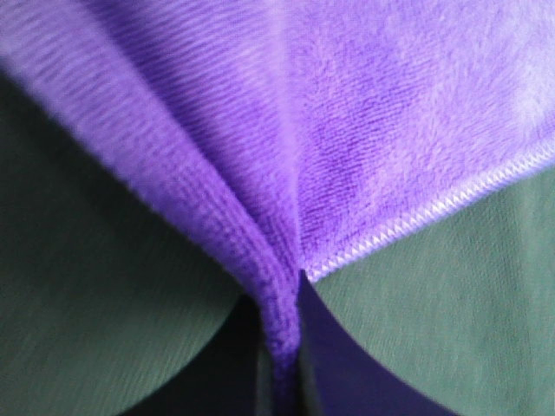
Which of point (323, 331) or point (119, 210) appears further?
point (119, 210)

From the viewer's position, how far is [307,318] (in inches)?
3.50

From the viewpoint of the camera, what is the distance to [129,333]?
0.13m

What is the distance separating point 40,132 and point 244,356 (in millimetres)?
74

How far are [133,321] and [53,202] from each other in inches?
1.65

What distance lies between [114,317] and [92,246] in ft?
0.07

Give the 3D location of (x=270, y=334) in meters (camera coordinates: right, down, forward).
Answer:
(-0.001, 0.029, 0.086)

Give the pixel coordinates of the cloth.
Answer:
(347, 139)

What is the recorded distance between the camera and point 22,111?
0.10 metres

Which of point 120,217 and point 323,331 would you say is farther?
point 120,217

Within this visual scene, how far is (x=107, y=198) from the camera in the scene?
11.5 cm

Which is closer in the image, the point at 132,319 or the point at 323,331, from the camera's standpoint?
the point at 323,331

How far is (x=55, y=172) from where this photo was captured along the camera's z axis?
0.358 feet

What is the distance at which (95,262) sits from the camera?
0.389ft

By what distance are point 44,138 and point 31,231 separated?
0.081 feet

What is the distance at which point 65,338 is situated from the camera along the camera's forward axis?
12.0 centimetres

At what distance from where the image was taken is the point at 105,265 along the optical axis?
0.12 meters

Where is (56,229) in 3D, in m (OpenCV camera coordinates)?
(-0.057, 0.011, 0.113)
